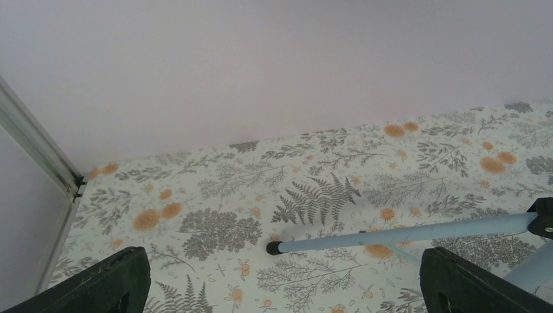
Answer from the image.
the spot at pixel (299, 126) camera distance = 59 cm
the spot at pixel (259, 175) camera distance = 53 cm
the spot at pixel (462, 144) camera distance = 56 cm
the spot at pixel (360, 307) camera distance = 36 cm
